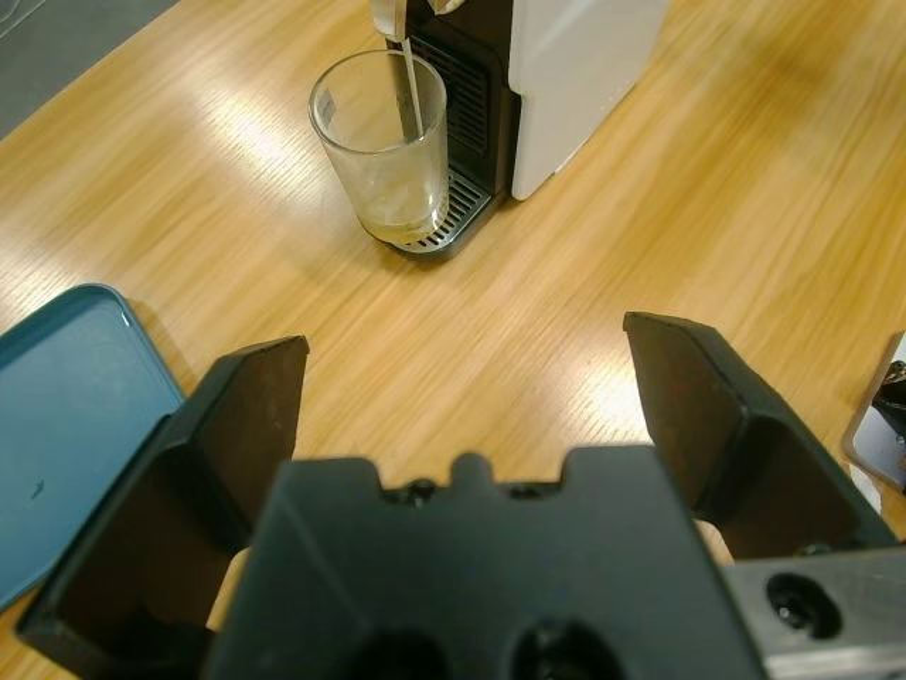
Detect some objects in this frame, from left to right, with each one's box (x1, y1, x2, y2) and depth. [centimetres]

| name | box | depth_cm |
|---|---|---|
| blue tray | [0, 285, 183, 611] | 29.1 |
| clear drinking glass | [309, 50, 447, 244] | 23.5 |
| black white coffee machine | [371, 0, 667, 255] | 21.8 |

